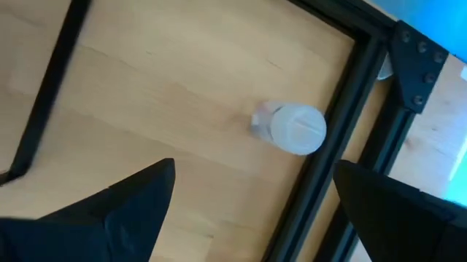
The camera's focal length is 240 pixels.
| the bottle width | 3 centimetres |
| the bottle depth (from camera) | 15 centimetres |
